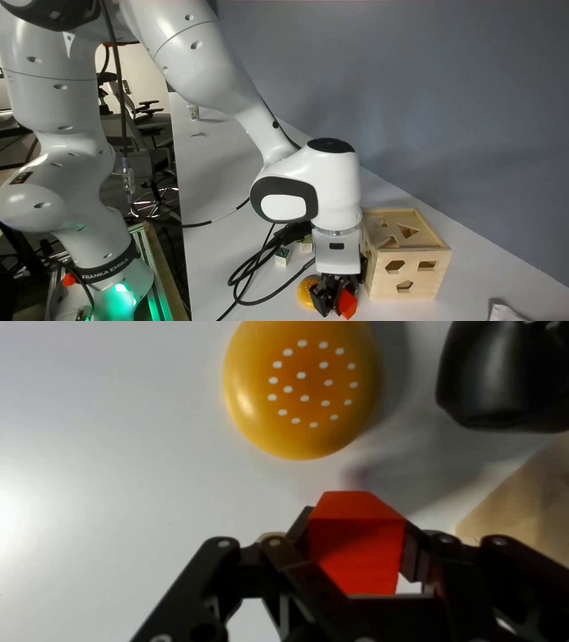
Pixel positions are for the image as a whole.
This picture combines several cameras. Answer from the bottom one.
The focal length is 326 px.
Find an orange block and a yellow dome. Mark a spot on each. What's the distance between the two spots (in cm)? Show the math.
Orange block: pixel (355, 566), depth ≈ 14.8 cm
Yellow dome: pixel (301, 387), depth ≈ 13.1 cm
Gap across the image ≈ 8.0 cm
Depth gap = 14.8 − 13.1 = 1.7 cm
Distance = √(gap across the image² + depth gap²) = √(8.0² + 1.7²) = 8.2 cm
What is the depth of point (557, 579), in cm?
10.0
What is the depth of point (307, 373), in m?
0.129
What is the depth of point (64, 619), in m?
0.219
